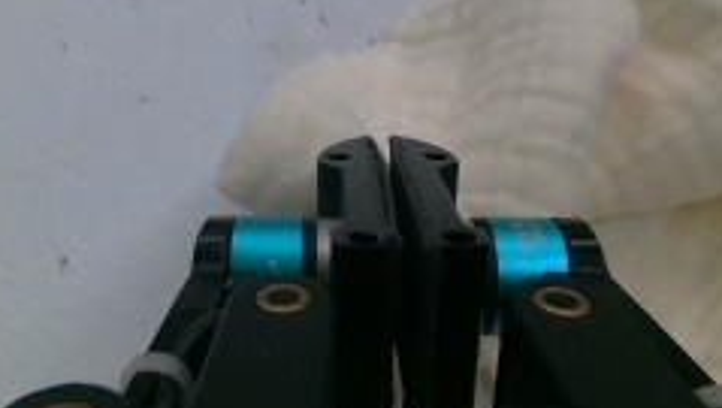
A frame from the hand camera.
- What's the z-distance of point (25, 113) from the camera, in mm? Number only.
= 164
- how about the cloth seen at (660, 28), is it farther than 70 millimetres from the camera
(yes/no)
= Yes
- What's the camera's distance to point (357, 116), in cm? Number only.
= 15.3
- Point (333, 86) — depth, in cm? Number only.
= 15.9
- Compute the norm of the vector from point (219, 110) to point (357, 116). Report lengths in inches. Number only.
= 1.5
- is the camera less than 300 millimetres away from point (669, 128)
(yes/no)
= Yes
